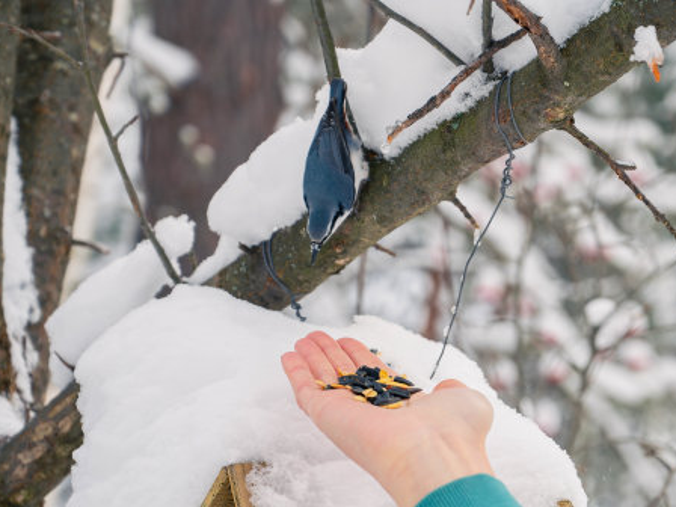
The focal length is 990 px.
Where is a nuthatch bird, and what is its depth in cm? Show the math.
Pixel: (332, 171)
Endpoints: (313, 263), (343, 80)
Size in pixels = sqrt((343 - 313)**2 + (263 - 80)**2) = 185 px
Actual size ~ 12.9 cm
Distance = focal length * actual size / size in pixels = 990 * 12.9 / 185 = 69.0 cm
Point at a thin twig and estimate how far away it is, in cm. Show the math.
Pixel: (103, 124)
Endpoints: (33, 30), (175, 281)
Size in pixels = sqrt((175 - 33)**2 + (281 - 30)**2) = 288 px
Actual size ~ 23.1 cm
Distance = focal length * actual size / size in pixels = 990 * 23.1 / 288 = 79.4 cm
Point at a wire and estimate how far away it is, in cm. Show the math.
Pixel: (500, 199)
Endpoints: (430, 377), (512, 79)
Size in pixels = sqrt((512 - 430)**2 + (377 - 79)**2) = 309 px
Actual size ~ 21.2 cm
Distance = focal length * actual size / size in pixels = 990 * 21.2 / 309 = 67.9 cm
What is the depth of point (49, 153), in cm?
104.0
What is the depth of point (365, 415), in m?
0.59
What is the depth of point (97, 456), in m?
0.70
